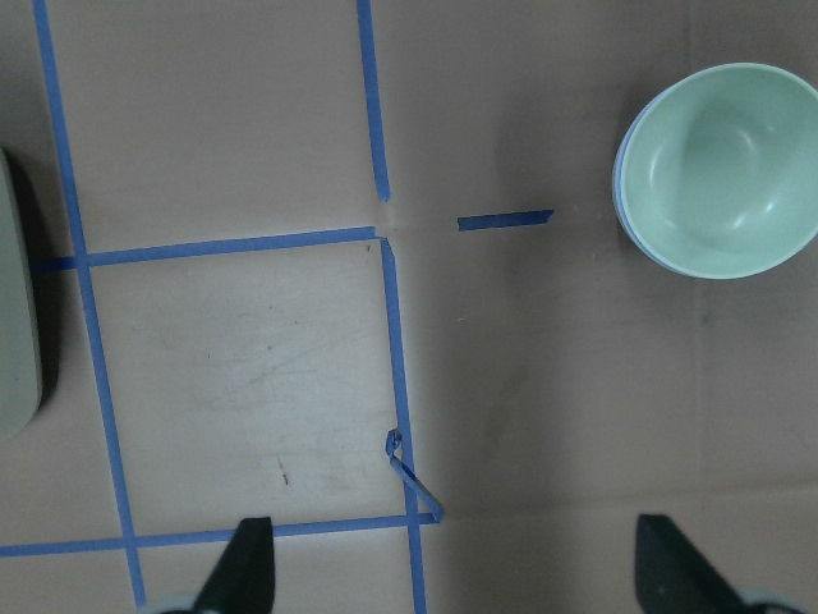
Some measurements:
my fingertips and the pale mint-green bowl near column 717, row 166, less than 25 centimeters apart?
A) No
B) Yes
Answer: A
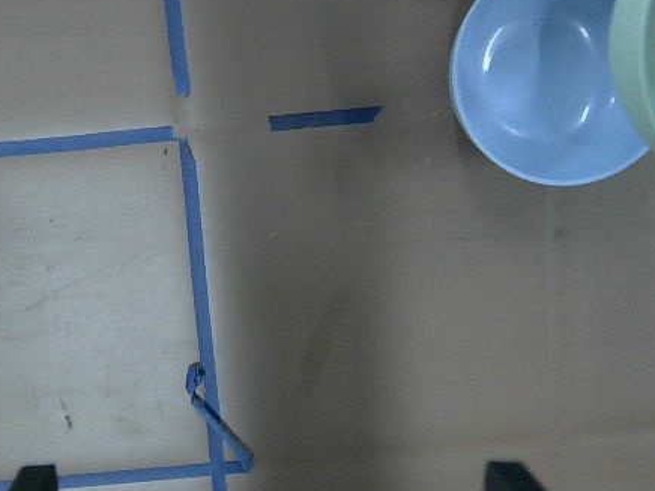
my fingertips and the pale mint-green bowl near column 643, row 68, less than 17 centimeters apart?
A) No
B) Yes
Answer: A
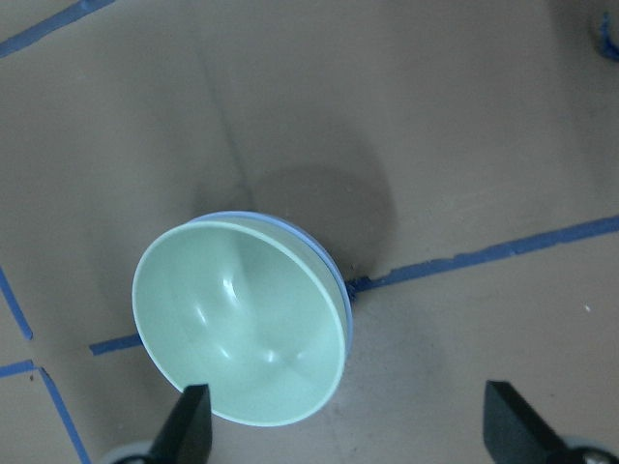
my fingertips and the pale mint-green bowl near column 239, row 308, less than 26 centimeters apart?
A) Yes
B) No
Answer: A
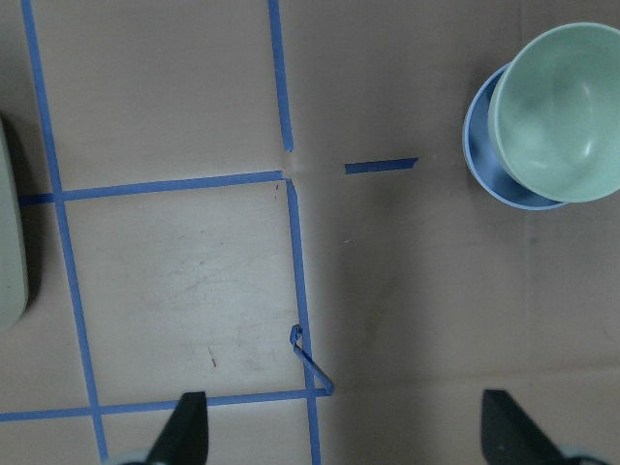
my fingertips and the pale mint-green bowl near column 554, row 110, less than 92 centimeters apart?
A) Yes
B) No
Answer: A
